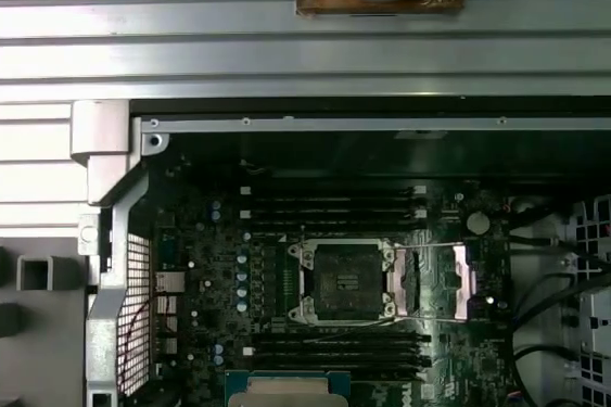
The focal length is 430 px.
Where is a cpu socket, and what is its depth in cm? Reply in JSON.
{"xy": [348, 276], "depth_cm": 37.3}
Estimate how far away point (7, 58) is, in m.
0.412
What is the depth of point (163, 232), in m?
0.371
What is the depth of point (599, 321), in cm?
29.1
